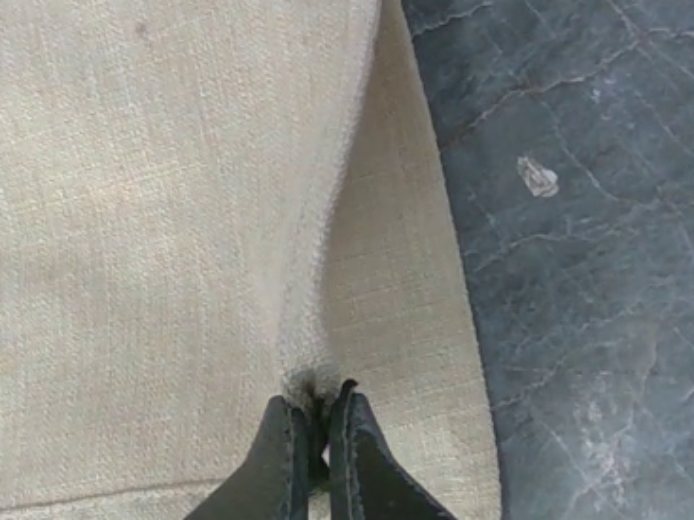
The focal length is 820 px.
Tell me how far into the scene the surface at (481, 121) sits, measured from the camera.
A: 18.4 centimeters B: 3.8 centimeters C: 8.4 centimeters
A
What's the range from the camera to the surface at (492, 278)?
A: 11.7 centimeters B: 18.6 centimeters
B
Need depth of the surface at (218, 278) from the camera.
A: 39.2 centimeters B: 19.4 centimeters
B
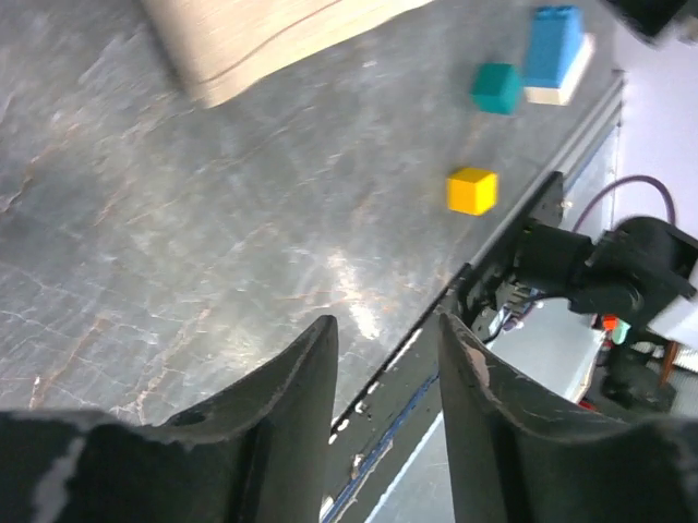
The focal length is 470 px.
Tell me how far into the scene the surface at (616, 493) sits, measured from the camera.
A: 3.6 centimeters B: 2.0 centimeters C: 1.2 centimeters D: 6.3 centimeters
A
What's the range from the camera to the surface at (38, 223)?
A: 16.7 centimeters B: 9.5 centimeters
A
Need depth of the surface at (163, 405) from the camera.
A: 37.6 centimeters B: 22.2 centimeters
B
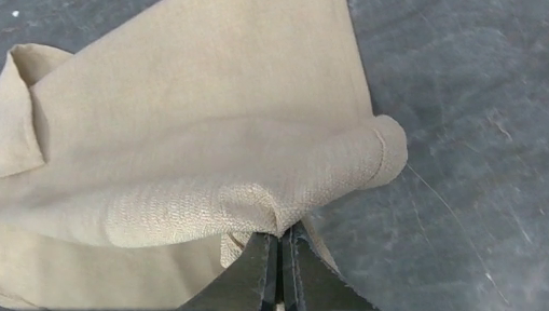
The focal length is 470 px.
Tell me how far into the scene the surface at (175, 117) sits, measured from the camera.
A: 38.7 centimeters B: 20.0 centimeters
A
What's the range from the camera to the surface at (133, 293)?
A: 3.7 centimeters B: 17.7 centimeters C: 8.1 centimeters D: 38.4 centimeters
D
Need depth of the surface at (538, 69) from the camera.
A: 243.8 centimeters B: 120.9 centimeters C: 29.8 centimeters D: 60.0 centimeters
C
